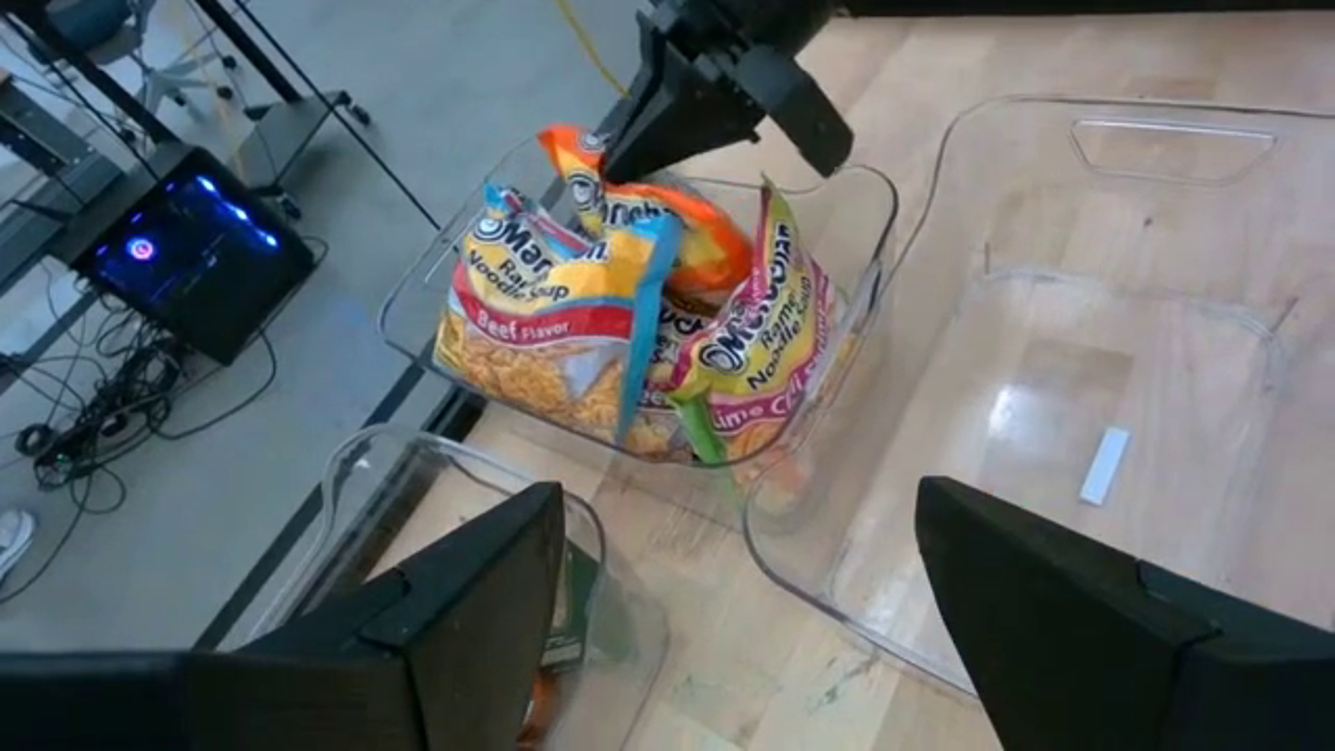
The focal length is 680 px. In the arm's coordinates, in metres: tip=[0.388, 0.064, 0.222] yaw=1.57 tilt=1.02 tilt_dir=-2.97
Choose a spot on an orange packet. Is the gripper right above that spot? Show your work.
Orange packet: at (568, 153)
Going straight down, the gripper lands at: (848, 743)
Gap right in the picture ≈ -0.097 m
Gap up in the picture ≈ 0.270 m
Picture right, in the arm's axes = (cos(yaw), sin(yaw)) = (cos(1.57), sin(1.57)) = (0.001, 1.000)
Picture up, in the arm's axes = (-sin(yaw), cos(yaw)) = (-1.000, 0.001)
Move = gap right · picture right + gap up · picture up = -0.097 · (0.001, 1.000) + 0.270 · (-1.000, 0.001) = (-0.270, -0.097) m
New position = tip + move = (0.388, 0.064) + (-0.270, -0.097) = (0.118, -0.033) m
Distance to move = √((-0.270)² + (-0.097)²) = 0.287 m
Lined up (within 0.02 m)? 0.287 ≥ 0.02, so no
